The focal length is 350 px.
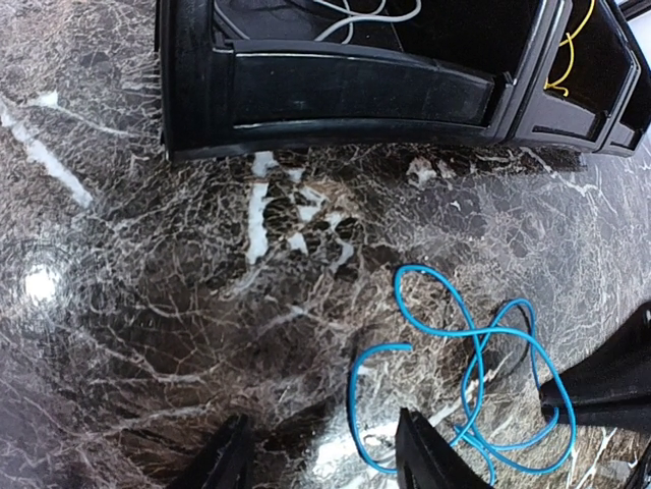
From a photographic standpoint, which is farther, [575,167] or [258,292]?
[575,167]

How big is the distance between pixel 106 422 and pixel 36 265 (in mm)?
50

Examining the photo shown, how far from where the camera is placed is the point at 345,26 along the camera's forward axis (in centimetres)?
13.2

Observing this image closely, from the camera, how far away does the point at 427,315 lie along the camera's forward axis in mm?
130

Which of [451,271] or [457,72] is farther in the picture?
[451,271]

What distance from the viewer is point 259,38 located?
0.114m

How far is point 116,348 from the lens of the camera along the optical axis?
3.37 inches

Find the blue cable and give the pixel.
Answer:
(352, 406)

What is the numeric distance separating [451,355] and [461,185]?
0.074 m

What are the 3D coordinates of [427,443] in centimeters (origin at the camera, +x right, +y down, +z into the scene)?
(2.8, 5.0, 7.6)

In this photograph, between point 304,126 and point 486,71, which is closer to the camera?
point 304,126

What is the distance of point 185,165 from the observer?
10.1 cm

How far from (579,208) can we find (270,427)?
241 millimetres

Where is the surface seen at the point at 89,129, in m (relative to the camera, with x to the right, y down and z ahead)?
(-0.072, -0.037, 0.090)

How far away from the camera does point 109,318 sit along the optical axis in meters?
0.086

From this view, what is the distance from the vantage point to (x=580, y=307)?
18.4 centimetres

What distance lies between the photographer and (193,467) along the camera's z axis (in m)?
0.069

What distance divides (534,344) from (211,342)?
152mm
